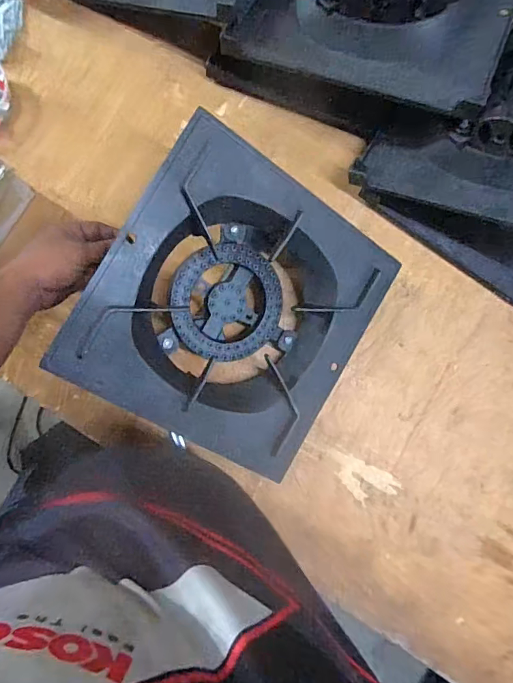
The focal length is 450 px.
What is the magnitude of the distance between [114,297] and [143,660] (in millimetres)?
305

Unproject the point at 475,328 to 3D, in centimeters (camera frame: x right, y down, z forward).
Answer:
(27.8, -2.1, 59.5)

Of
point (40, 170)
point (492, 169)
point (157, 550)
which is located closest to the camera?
point (157, 550)

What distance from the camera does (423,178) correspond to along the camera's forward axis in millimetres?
544

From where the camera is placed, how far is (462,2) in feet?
1.527

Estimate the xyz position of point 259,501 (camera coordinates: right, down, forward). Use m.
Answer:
(0.001, 0.186, 0.548)

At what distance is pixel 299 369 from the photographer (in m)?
0.529

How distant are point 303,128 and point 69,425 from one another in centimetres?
49.2

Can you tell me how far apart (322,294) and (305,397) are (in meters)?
0.120

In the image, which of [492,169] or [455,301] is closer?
[492,169]

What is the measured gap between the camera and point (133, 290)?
1.416ft

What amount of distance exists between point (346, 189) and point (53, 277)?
0.387 meters

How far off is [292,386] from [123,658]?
0.362m

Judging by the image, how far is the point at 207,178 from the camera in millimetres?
431

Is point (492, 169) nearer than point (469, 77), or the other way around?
point (469, 77)

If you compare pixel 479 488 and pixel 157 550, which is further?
pixel 479 488

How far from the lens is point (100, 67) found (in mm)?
574

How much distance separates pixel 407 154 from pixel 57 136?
456mm

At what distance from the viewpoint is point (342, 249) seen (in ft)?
1.658

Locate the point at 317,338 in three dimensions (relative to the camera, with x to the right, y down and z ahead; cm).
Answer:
(6.9, -0.6, 52.7)

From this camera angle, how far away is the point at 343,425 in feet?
1.867

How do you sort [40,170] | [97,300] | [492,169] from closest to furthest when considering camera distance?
[97,300] → [492,169] → [40,170]

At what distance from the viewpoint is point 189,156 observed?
1.375 ft
